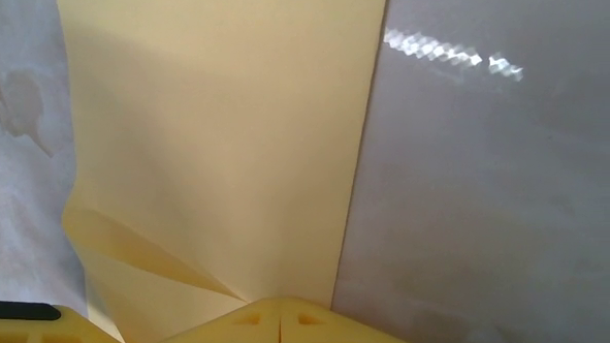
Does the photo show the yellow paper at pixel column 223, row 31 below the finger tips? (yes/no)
no
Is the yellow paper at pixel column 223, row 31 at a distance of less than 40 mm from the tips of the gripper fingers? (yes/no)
no
